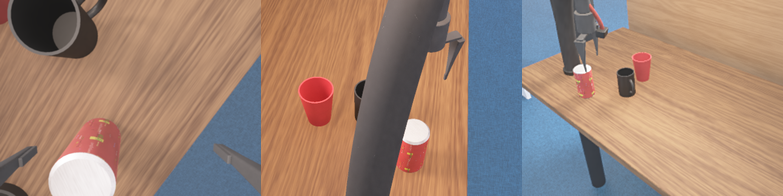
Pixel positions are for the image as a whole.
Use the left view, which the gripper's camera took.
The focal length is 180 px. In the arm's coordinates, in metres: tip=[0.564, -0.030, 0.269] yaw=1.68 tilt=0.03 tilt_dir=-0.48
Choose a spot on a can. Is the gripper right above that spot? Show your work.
Can: at (88, 162)
Where the gripper would land: (128, 97)
Error right in the image ~ -0.036 m
Error up in the image ~ -0.039 m
Image right, in the arm's axes = (cos(yaw), sin(yaw)) = (cos(1.68), sin(1.68)) = (-0.109, 0.994)
Image up, in the arm's axes = (-sin(yaw), cos(yaw)) = (-0.994, -0.109)
Move = error right * image right + error up * image up = -0.036 * (-0.109, 0.994) + (-0.039) * (-0.994, -0.109) = (0.043, -0.032) m
Goal = tip + move = (0.564, -0.030) + (0.043, -0.032) = (0.607, -0.062) m
Length of the move = sqrt(0.043**2 + (-0.032)**2) = 0.054 m
Lined up (within 0.02 m)? 0.054 >= 0.02, so no
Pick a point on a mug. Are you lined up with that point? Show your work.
Mug: at (54, 26)
Where the gripper would land: (128, 97)
Error right in the image ~ -0.105 m
Error up in the image ~ 0.104 m
Image right, in the arm's axes = (cos(yaw), sin(yaw)) = (cos(1.68), sin(1.68)) = (-0.109, 0.994)
Image up, in the arm's axes = (-sin(yaw), cos(yaw)) = (-0.994, -0.109)
Move = error right * image right + error up * image up = -0.105 * (-0.109, 0.994) + 0.104 * (-0.994, -0.109) = (-0.092, -0.116) m
Goal = tip + move = (0.564, -0.030) + (-0.092, -0.116) = (0.472, -0.146) m
Length of the move = sqrt((-0.092)**2 + (-0.116)**2) = 0.148 m
Lined up (within 0.02 m)? 0.148 >= 0.02, so no
